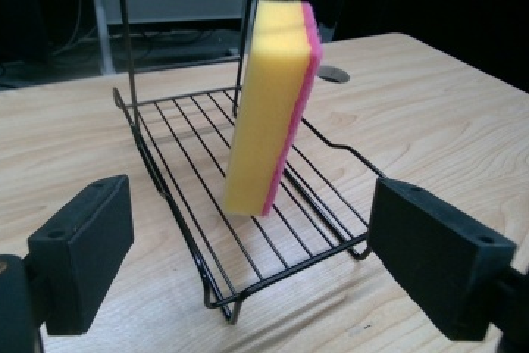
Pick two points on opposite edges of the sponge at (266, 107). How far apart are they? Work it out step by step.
True span ~ 2.9 cm
Endpoints: (240, 103), (301, 114)
Span in the image = sqrt((301 - 240)**2 + (114 - 103)**2) = 62 px
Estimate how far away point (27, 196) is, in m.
0.244
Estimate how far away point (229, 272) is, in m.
0.217
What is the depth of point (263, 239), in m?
0.239
